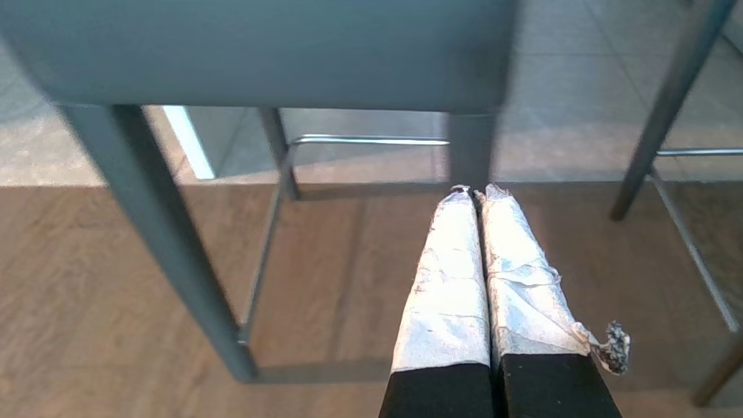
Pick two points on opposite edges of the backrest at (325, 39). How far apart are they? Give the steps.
True size ≈ 35.7 cm
Edge pixels: (6, 39), (511, 39)
Size in the image = 511 − 6 = 505 px
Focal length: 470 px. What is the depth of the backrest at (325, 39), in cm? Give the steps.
Depth = focal length × true size ÷ size in the image = 470 × 35.7 ÷ 505 = 33.2 cm
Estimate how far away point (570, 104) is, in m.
1.26
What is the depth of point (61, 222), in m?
0.95
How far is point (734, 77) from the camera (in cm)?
135.4
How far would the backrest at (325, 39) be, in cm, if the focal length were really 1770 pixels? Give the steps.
Depth = focal length × true size ÷ size in the image = 1770 × 35.7 ÷ 505 = 125.1 cm
